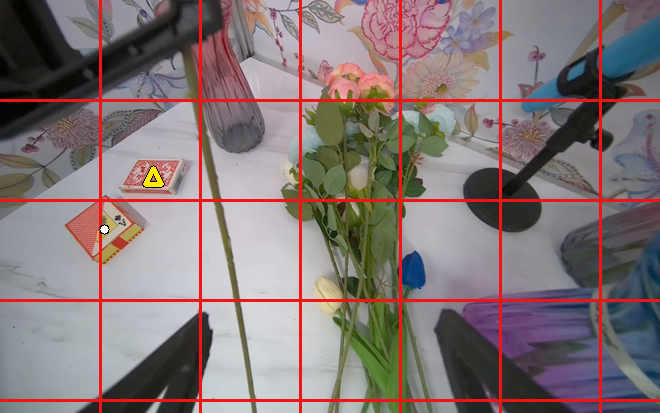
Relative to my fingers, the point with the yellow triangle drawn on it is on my left.
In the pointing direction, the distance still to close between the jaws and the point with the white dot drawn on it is 23.0 cm.
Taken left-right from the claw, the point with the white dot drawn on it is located 33.7 cm left.
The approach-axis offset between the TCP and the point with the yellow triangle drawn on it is 31.7 cm.
